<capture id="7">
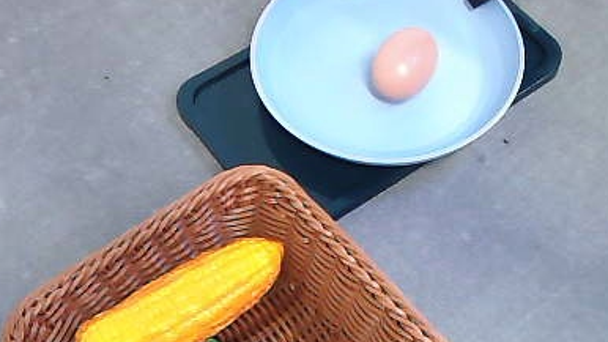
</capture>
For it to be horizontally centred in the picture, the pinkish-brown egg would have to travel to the left.
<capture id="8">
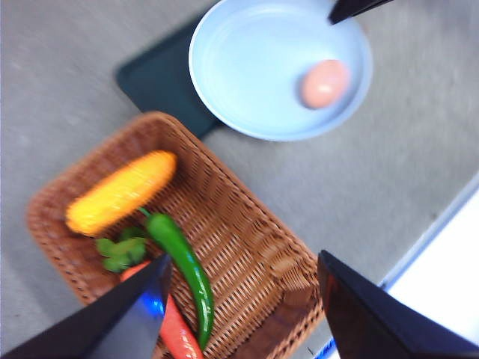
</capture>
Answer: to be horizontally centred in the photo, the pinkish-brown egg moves left.
